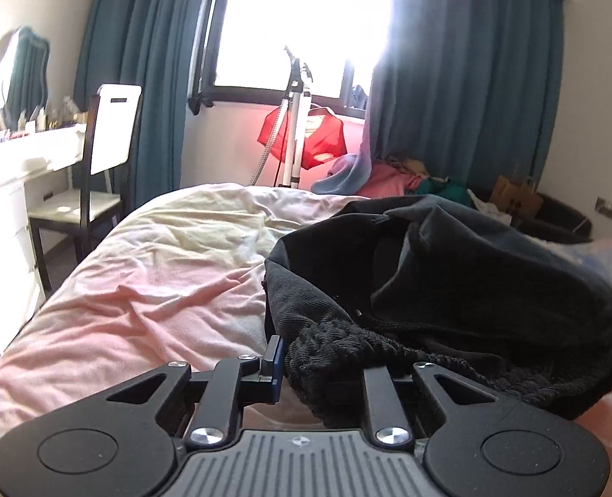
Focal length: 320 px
Kindly provide the distance between pixel column 434, row 478 and the bed at column 149, row 278. (in millimeters) Digits only.
Answer: 383
Distance of the bed at column 149, row 278 from camera < 100 mm?
Answer: No
Pixel column 467, row 107 vs pixel column 434, row 478: is the first one farther from the camera?
Answer: Yes
Seen from the camera, which is farther off, pixel column 172, row 272 or pixel column 460, row 15?
Answer: pixel column 460, row 15
What is the distance between the camera and pixel column 200, row 146, in millimeters? Digits only.
Answer: 1698
Let me know the depth of pixel column 241, row 218. (in millimeters) Digits only.
Answer: 550
Estimate the distance between the camera and pixel column 245, row 148. (in millimeters) Digits only.
Answer: 1729
What distance is there between pixel column 460, row 15 and pixel column 241, row 218, in millimeters? Digits only.
Answer: 1900
